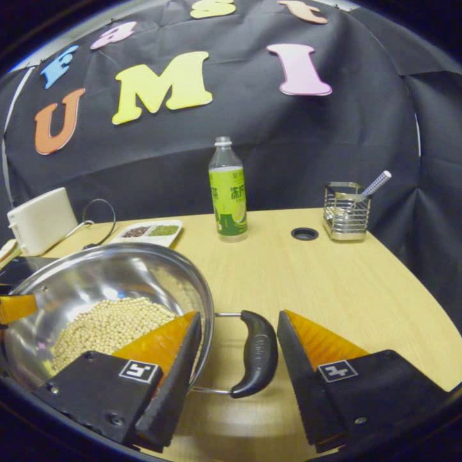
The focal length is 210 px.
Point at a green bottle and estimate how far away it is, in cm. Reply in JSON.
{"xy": [228, 191], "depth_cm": 34.5}
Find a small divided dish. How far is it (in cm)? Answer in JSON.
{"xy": [145, 235], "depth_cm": 42.4}
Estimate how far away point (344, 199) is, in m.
0.316
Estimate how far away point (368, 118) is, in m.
0.478
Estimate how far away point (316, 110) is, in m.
0.495
